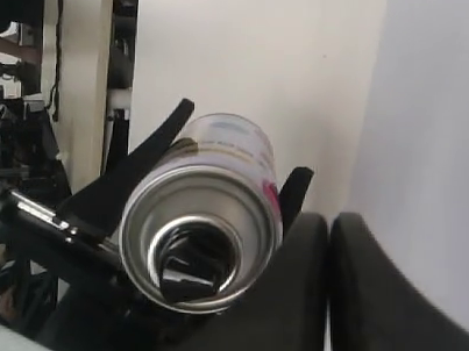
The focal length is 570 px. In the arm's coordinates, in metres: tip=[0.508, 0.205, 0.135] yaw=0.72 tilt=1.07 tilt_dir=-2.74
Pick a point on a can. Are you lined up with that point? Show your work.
Can: at (200, 228)
Going straight down, the gripper lands: right of the picture
Offset right in the picture ≈ -0.089 m
Offset up in the picture ≈ -0.009 m
Picture right, in the arm's axes = (cos(yaw), sin(yaw)) = (cos(0.72), sin(0.72)) = (0.752, 0.659)
Picture up, in the arm's axes = (-sin(yaw), cos(yaw)) = (-0.659, 0.752)
Move = offset right × picture right + offset up × picture up = -0.089 × (0.752, 0.659) + (-0.009) × (-0.659, 0.752) = (-0.061, -0.065) m
Goal = tip + move = (0.508, 0.205) + (-0.061, -0.065) = (0.447, 0.140) m
Length of the move = √((-0.061)² + (-0.065)²) = 0.089 m
Lined up (within 0.02 m)? 0.089 ≥ 0.02, so no
